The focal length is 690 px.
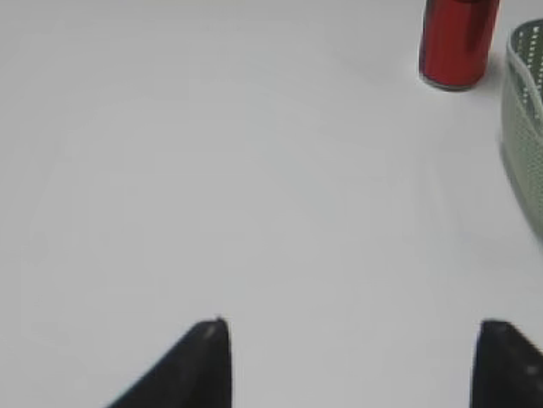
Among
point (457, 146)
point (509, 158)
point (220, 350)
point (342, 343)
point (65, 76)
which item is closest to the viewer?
point (220, 350)

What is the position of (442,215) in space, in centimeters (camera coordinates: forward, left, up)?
(44.4, -11.1, -0.7)

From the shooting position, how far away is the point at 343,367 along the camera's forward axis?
0.374 m

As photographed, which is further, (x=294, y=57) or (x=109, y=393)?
(x=294, y=57)

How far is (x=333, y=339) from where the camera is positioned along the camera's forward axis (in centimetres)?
38.6

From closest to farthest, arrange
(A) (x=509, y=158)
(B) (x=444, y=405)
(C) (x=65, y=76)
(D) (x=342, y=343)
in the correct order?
1. (B) (x=444, y=405)
2. (D) (x=342, y=343)
3. (A) (x=509, y=158)
4. (C) (x=65, y=76)

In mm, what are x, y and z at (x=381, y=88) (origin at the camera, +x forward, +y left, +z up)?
(539, -87, 91)

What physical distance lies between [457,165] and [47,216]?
0.275 meters

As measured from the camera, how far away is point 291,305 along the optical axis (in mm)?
403

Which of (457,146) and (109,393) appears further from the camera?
(457,146)

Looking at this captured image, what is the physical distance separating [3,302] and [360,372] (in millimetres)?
207

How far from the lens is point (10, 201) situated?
1.549 feet

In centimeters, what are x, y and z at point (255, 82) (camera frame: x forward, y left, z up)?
(54.9, 1.2, 9.6)

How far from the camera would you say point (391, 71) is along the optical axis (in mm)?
552

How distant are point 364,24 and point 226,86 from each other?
5.66 inches

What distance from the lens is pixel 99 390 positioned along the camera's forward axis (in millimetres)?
375

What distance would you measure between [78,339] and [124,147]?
0.156 meters

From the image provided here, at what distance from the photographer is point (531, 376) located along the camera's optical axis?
94 millimetres

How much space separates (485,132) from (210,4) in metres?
0.280

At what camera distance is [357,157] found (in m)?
0.486

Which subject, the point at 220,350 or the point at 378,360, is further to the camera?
the point at 378,360

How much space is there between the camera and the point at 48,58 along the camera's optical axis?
0.582m

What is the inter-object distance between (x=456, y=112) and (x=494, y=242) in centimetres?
12.9
